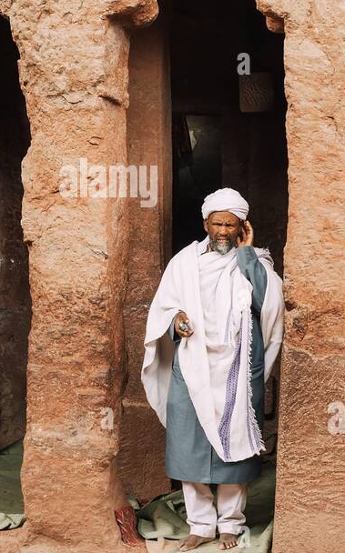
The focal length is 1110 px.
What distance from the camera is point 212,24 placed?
7423mm

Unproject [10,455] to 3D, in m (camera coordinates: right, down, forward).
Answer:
(-1.06, 1.16, 7.26)

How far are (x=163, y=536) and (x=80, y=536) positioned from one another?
0.45m

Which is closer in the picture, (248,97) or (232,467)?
(232,467)

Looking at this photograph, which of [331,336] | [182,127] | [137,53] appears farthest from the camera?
[182,127]

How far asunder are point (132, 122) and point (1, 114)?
1.36m

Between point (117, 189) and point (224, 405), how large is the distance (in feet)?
3.98

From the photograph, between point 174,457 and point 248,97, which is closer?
point 174,457

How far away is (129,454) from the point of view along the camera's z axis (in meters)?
6.57

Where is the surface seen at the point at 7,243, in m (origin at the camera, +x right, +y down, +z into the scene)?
(-1.13, -0.23, 7.55)

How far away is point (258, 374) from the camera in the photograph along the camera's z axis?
18.9 ft

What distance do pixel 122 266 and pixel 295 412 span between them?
1.20 m

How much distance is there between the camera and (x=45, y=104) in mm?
5443

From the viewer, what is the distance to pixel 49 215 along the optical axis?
5505 millimetres

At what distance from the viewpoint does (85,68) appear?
5362 mm

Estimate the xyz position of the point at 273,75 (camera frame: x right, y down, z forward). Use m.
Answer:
(0.67, -1.34, 7.36)

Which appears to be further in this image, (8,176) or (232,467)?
(8,176)

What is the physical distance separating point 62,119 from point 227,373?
5.01 feet

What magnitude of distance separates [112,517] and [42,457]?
1.55 ft

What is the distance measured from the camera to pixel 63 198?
5478 mm

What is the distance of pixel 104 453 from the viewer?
5599mm

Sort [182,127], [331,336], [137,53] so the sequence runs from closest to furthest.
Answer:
[331,336] < [137,53] < [182,127]

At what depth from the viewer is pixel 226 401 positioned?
5.67 m
